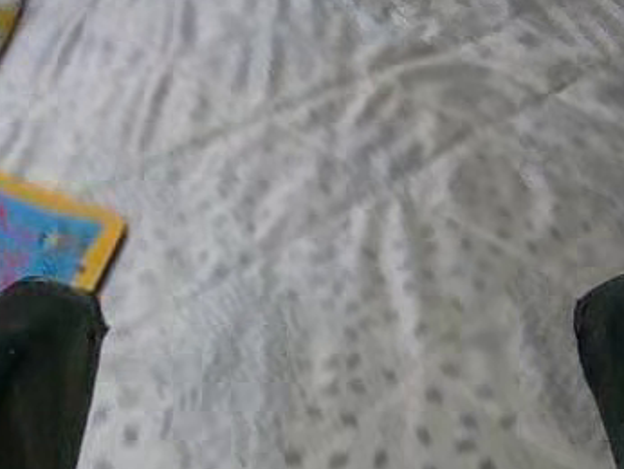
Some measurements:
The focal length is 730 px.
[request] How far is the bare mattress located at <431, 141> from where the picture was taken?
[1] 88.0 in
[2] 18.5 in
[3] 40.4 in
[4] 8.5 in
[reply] 2
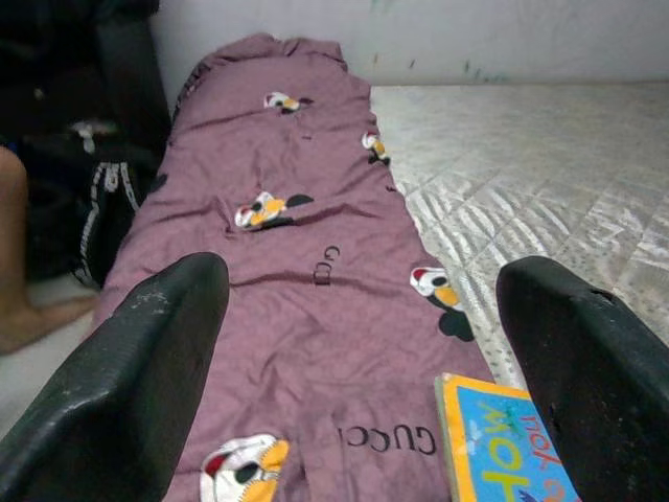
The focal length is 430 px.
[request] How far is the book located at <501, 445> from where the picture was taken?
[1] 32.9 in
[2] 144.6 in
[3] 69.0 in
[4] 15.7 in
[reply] 4
